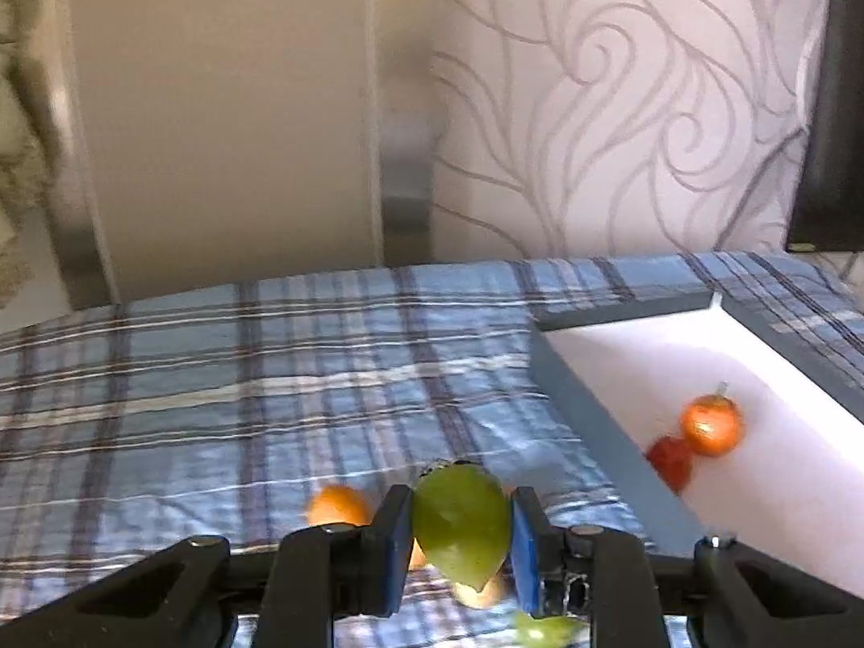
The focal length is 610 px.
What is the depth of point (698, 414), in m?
0.337
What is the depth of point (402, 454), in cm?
35.3
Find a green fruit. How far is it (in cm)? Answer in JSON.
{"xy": [461, 522], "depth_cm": 13.8}
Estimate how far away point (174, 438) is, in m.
0.356
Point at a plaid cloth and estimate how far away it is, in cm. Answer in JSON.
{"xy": [62, 449], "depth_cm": 33.9}
